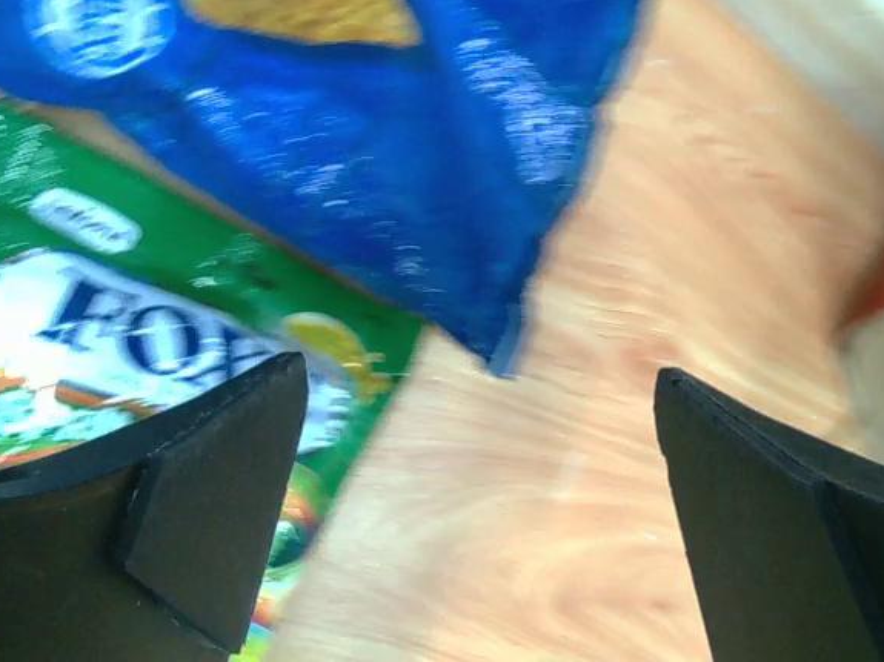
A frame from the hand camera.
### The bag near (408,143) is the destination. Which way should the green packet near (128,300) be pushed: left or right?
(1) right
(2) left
(1)

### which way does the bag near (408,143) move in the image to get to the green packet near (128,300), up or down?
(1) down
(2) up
(1)

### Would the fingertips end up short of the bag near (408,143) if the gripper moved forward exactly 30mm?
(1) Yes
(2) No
(1)

